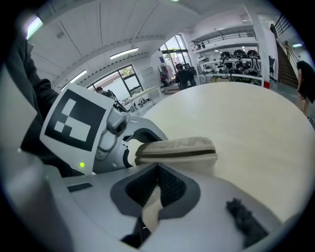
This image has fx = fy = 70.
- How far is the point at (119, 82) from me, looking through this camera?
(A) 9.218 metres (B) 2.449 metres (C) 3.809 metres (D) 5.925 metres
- (C)
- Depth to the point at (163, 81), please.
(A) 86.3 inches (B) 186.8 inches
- (B)
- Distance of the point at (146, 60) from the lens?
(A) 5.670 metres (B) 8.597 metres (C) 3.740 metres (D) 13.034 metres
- (C)
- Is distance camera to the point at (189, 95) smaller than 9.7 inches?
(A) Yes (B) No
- (B)
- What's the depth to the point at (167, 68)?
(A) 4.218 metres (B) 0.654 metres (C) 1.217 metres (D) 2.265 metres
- (A)
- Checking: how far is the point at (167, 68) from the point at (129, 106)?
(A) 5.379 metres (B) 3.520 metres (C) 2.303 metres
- (B)
